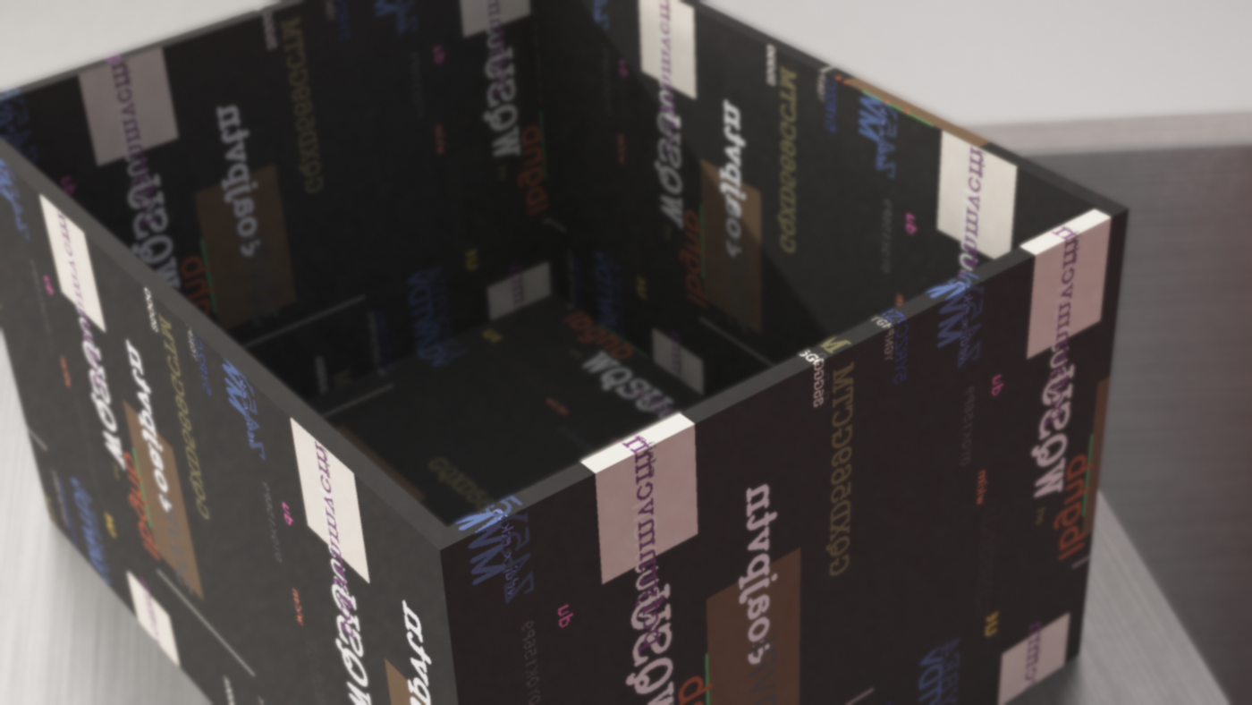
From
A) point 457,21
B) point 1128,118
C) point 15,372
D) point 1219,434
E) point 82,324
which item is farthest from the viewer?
point 1219,434

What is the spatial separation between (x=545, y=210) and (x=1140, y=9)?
3.18m

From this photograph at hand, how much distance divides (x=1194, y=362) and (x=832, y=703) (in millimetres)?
220

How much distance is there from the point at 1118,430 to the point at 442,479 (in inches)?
7.58

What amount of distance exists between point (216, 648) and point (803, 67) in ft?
0.38

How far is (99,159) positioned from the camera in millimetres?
306

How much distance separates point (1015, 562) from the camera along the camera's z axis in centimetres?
27.3

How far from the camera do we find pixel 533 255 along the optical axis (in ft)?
1.21

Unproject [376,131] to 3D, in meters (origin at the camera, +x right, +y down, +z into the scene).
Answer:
(-0.041, -0.037, 0.336)

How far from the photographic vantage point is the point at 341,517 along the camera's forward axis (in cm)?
22.3

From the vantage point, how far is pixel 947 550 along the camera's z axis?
0.26 m

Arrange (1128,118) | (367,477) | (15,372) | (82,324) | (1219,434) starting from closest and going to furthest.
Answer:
(367,477), (82,324), (15,372), (1128,118), (1219,434)

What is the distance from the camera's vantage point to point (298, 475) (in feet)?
0.75

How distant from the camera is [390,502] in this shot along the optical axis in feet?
0.69

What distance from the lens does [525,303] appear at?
37.4 cm

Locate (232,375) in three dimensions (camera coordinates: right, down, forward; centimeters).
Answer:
(-4.5, 0.3, 23.4)

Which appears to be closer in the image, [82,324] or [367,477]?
[367,477]

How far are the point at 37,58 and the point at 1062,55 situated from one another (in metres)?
1.69

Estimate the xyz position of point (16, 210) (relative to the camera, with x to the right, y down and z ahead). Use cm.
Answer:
(-8.4, -2.0, 28.0)

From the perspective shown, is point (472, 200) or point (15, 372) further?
point (472, 200)

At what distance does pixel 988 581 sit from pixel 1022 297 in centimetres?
4.4

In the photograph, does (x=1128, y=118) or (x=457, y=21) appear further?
(x=1128, y=118)

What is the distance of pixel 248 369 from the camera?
0.761 ft
